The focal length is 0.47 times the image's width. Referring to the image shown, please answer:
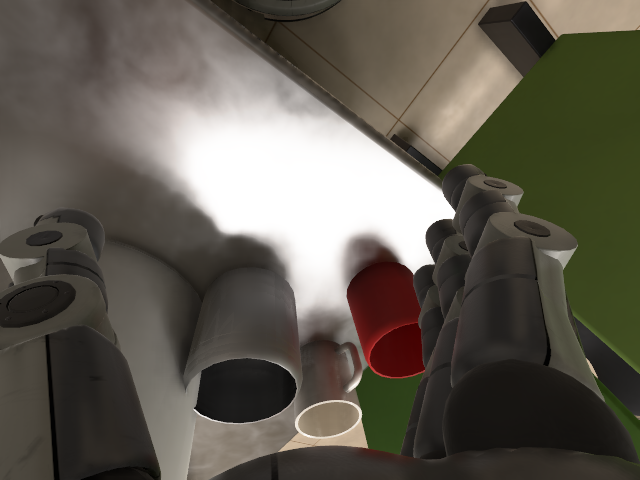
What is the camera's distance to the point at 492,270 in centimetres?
7.5

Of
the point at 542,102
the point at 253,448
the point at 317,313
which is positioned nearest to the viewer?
the point at 317,313

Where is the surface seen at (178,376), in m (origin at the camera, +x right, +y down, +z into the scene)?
(-0.132, 0.128, 0.290)

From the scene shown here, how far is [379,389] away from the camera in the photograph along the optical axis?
1.003 meters

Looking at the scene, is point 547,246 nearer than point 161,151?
Yes

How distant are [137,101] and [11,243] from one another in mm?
217

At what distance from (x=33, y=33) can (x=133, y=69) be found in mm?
72

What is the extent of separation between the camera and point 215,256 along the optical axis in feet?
1.224

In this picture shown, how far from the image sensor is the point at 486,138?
103.2 cm

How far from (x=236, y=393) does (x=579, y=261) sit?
2.323 ft

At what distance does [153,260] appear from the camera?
34.9 cm

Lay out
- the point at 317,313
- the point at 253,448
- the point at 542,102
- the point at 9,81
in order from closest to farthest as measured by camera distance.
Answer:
the point at 9,81 < the point at 317,313 < the point at 253,448 < the point at 542,102

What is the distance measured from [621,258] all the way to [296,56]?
1.042m

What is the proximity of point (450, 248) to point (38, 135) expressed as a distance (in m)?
0.359

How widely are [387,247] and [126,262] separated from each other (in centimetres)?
29.8

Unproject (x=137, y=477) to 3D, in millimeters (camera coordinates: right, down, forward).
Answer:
(-35, 45, 59)

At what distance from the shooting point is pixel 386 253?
40.5cm

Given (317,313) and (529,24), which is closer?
(317,313)

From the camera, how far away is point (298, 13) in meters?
0.796

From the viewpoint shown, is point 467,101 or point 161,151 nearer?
point 161,151

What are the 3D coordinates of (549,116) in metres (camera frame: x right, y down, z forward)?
(0.639, -0.344, 0.863)

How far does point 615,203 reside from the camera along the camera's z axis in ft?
2.086

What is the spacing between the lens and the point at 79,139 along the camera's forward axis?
0.288m
